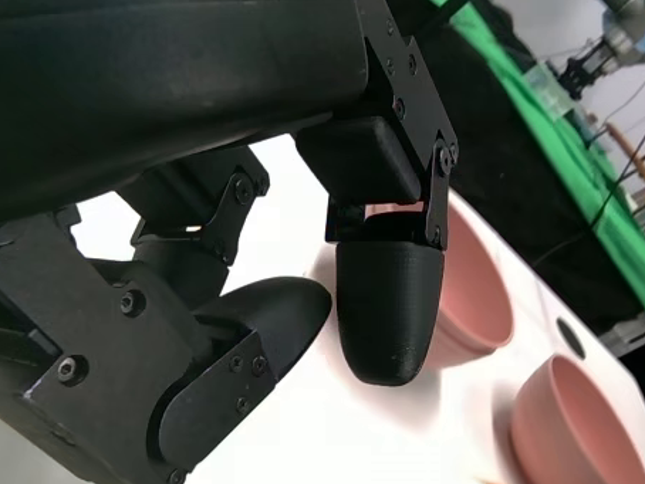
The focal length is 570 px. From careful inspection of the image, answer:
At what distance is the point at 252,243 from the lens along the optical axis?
1.047 feet

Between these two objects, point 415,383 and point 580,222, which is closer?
point 415,383

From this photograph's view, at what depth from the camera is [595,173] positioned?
116.1 cm

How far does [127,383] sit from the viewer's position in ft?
0.277

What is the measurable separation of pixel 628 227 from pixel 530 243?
0.245 metres

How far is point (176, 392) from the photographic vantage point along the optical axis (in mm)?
91

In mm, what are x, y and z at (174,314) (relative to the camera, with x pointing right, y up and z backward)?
(-23, -12, -93)

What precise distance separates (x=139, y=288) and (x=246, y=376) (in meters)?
0.029

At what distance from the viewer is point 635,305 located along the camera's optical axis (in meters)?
1.116

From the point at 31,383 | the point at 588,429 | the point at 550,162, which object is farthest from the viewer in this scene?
the point at 550,162

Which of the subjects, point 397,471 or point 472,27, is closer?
point 397,471

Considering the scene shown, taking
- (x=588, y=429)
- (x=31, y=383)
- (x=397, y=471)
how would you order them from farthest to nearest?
(x=588, y=429)
(x=397, y=471)
(x=31, y=383)

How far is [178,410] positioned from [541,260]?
3.619 feet

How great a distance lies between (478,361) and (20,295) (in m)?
0.414

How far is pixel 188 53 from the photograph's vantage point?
6.7 centimetres

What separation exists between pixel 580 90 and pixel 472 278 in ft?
4.205

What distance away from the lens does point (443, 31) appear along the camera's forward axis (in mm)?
973

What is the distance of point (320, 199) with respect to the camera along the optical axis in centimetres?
41.1

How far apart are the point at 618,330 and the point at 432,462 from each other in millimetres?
1016

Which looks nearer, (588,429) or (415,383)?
(415,383)

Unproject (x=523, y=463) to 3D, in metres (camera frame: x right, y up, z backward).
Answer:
(0.138, -0.152, -0.374)

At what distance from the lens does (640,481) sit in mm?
390

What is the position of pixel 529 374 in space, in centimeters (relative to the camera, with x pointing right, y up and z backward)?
(19.2, -12.3, -50.7)
